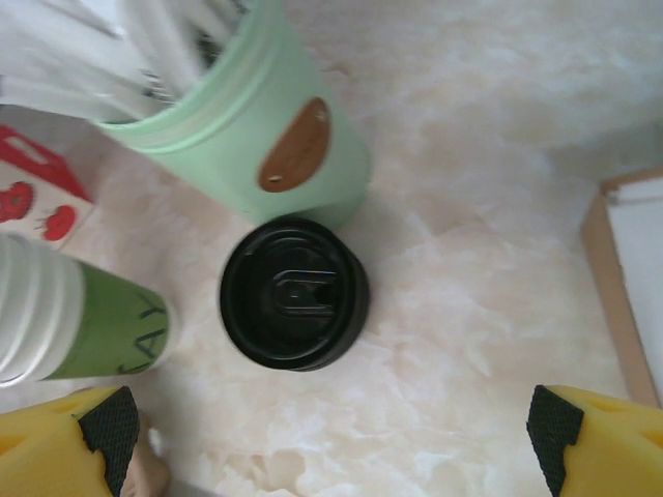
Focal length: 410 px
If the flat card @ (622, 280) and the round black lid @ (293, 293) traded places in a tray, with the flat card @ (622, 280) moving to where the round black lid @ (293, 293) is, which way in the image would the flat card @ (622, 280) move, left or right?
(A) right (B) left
B
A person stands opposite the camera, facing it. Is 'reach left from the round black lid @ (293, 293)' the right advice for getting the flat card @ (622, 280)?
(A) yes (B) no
A
